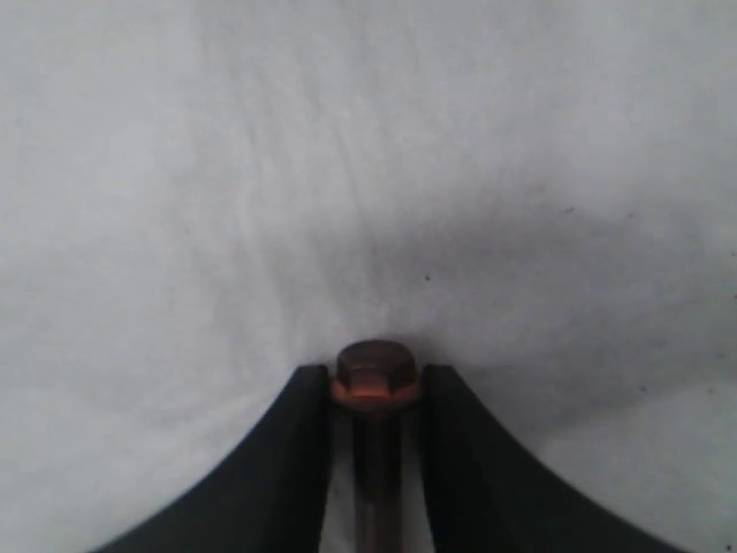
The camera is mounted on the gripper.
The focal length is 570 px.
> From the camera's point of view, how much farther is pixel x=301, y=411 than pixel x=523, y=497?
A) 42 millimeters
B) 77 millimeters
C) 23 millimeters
C
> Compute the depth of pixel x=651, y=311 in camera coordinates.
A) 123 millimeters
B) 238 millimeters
A
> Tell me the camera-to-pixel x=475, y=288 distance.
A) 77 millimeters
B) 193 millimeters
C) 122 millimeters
C
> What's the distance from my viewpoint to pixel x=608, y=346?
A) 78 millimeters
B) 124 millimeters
B
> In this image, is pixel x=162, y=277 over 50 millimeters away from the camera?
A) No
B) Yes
B
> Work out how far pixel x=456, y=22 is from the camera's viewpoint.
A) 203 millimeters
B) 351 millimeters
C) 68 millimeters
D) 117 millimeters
D
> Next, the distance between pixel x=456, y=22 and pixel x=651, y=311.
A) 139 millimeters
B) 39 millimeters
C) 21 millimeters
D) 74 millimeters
D
